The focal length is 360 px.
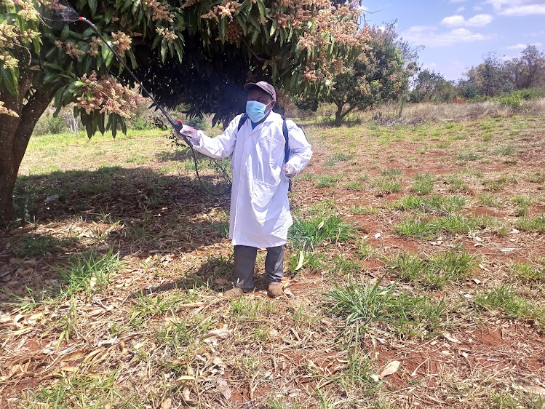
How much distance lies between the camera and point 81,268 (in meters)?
3.23

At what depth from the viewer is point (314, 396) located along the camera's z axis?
6.91ft

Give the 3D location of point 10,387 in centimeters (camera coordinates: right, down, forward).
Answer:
(-162, 113, 220)

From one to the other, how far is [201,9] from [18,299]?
2906 millimetres

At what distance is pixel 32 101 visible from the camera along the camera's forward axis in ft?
13.8

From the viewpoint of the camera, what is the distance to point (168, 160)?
9.49m

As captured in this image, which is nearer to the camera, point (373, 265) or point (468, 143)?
point (373, 265)

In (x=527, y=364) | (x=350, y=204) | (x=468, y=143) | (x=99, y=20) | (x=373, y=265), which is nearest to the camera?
(x=527, y=364)

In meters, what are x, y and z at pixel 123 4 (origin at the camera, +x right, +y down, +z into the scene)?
(-1.17, -1.57, 2.78)

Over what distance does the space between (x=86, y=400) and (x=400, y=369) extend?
74.9 inches

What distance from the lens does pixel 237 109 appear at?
5.12 m

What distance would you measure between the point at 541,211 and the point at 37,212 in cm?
658

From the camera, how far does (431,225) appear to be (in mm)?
3996

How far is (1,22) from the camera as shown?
6.28 ft

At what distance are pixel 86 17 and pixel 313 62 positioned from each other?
2.19 m

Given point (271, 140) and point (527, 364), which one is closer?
point (527, 364)

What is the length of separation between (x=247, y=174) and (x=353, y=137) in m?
10.4

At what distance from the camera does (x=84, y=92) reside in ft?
8.27

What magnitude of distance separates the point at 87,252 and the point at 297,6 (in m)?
3.31

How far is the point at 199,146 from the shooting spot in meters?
2.90

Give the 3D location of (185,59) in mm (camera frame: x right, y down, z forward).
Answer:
(-1096, -1837, 4503)

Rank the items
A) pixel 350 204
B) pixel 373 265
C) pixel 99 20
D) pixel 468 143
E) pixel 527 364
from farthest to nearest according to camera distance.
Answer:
pixel 468 143
pixel 350 204
pixel 373 265
pixel 99 20
pixel 527 364
